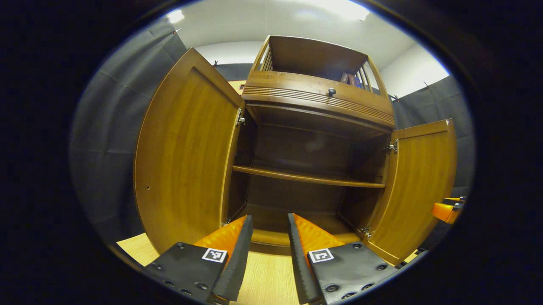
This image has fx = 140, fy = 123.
Locate the shoe cabinet and estimate the distance from the camera (m).

x=318, y=97, 0.373 metres

